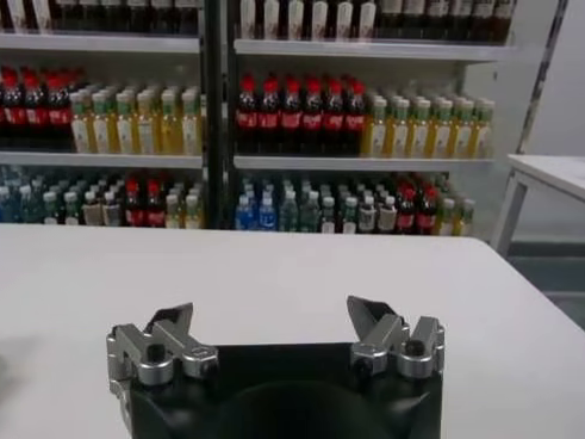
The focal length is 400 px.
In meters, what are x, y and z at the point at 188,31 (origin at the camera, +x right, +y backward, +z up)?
(-0.327, -1.220, 0.589)

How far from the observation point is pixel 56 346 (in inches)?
14.93

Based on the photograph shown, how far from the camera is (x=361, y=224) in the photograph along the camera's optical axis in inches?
56.11

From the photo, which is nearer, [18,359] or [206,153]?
[18,359]

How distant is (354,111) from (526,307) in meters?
0.94

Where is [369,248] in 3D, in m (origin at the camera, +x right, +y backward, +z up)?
(0.117, -0.616, -0.045)

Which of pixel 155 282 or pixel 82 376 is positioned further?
pixel 155 282

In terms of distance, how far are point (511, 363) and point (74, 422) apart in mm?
413

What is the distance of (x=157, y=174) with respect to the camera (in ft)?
4.83

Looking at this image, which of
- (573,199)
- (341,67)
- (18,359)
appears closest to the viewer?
(18,359)

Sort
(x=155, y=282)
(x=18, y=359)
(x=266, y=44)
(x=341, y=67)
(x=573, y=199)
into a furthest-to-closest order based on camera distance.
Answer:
(x=341, y=67), (x=266, y=44), (x=573, y=199), (x=155, y=282), (x=18, y=359)

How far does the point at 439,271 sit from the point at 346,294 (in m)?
0.15

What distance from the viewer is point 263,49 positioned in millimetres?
1212

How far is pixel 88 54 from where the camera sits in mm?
1398

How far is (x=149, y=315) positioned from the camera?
43.4 cm

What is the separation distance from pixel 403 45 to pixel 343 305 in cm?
102.4

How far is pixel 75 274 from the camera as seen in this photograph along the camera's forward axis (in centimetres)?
49.4

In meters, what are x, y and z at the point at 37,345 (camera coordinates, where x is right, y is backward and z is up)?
(-0.258, -0.377, -0.127)

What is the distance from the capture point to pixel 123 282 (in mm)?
489

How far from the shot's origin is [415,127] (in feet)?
4.39

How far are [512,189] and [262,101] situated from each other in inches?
31.97

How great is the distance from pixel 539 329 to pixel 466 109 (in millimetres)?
1029
